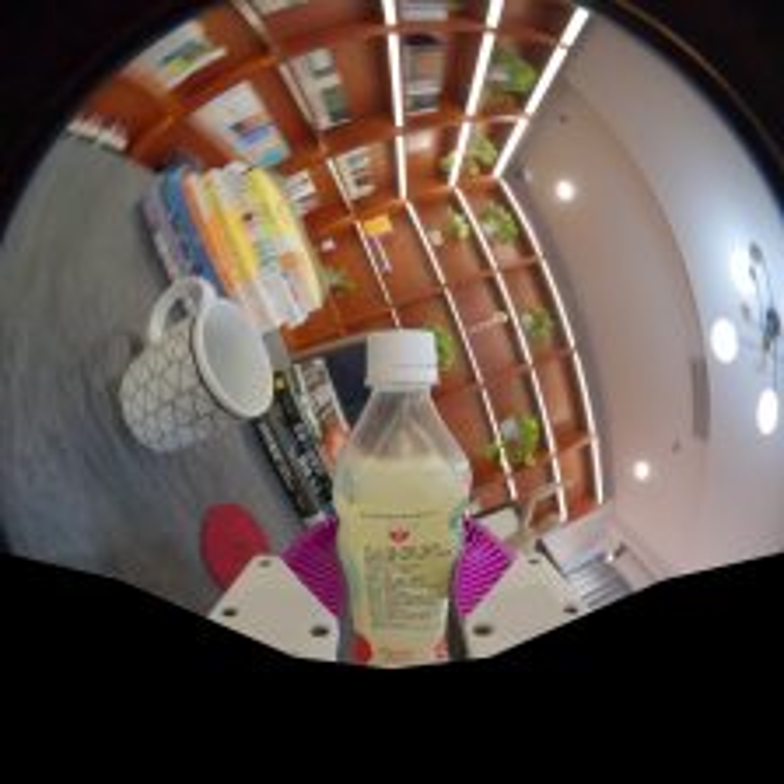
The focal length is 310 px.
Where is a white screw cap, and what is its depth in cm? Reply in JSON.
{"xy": [407, 355], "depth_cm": 10.6}
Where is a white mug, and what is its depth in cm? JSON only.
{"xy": [194, 365], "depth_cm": 13.4}
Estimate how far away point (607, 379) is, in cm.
217.1
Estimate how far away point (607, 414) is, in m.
2.306
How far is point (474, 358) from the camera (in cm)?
242.5
